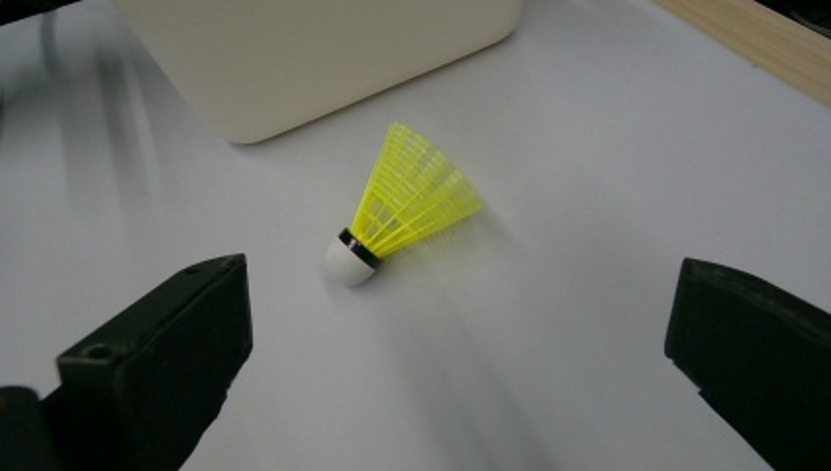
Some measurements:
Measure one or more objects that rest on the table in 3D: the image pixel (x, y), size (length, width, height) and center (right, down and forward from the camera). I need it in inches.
yellow shuttlecock: [414, 191]; [2.7, 1.9, 2.3]; [-0.3, -0.1, 8.3] in

